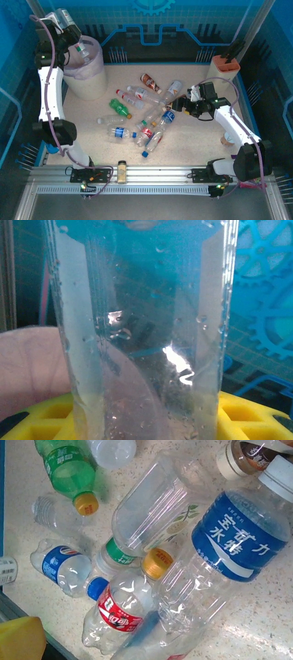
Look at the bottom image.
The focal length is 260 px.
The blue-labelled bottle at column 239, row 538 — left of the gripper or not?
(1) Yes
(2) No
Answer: 2
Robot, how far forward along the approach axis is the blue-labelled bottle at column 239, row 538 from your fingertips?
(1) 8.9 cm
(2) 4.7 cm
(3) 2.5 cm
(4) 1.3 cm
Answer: 1
